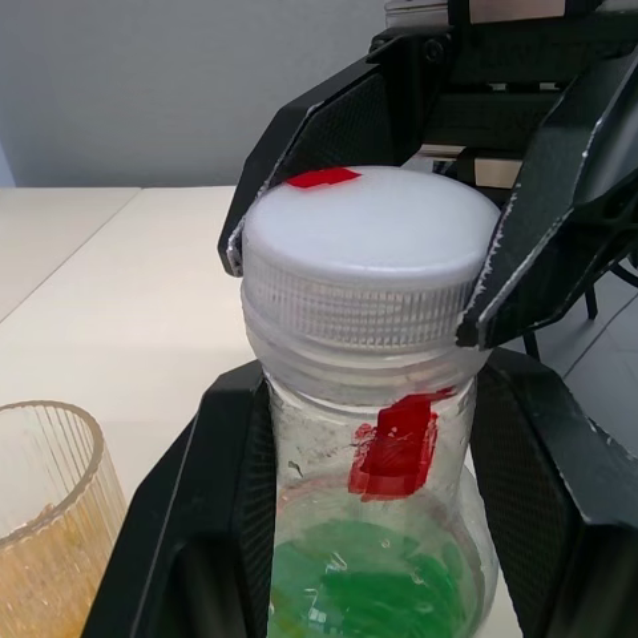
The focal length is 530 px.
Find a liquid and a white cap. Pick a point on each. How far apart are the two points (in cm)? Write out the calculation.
Liquid: pixel (359, 578), depth ≈ 9.1 cm
White cap: pixel (364, 258), depth ≈ 6.1 cm
Gap across the image ≈ 5.3 cm
Depth gap = 9.1 - 6.1 = 3.0 cm
Straight-line distance = sqrt(gap across the image^2 + depth gap^2) = sqrt(5.3^2 + 3.0^2) = 6.1 cm
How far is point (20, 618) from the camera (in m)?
0.184
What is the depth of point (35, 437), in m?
0.212
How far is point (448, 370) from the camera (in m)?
0.065
